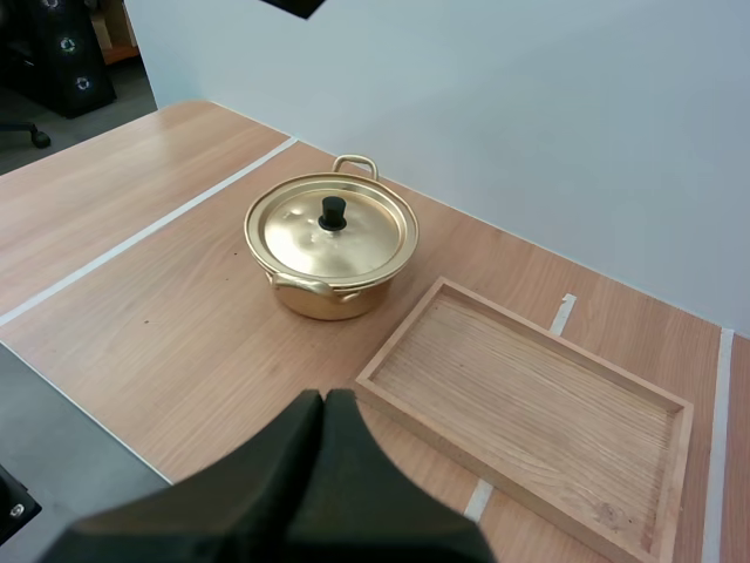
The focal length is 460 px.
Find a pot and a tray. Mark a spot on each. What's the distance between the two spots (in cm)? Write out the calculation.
Pot: at (332, 241), depth ≈ 42.7 cm
Tray: at (658, 411), depth ≈ 41.0 cm
Offset across the image ≈ 33.6 cm
Depth offset = 42.7 - 41.0 = 1.7 cm
Total distance = sqrt(offset across the image^2 + depth offset^2) = sqrt(33.6^2 + 1.7^2) = 33.6 cm
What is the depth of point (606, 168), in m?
0.469
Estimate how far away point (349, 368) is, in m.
0.422
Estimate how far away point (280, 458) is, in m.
0.076
